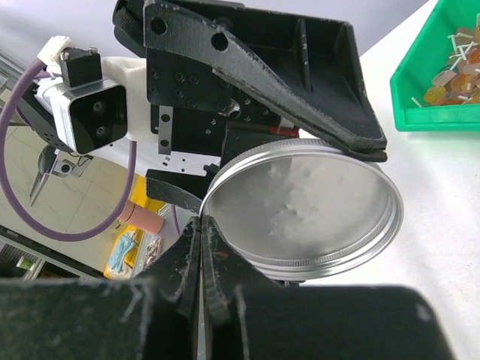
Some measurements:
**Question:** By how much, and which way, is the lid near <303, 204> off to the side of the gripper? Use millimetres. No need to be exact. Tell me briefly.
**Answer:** 45 mm to the right, approximately.

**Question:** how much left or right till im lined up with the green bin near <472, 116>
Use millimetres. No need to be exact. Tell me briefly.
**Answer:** From here, 274 mm to the right.

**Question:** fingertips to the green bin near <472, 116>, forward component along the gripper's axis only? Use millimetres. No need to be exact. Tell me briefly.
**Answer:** Still 179 mm.

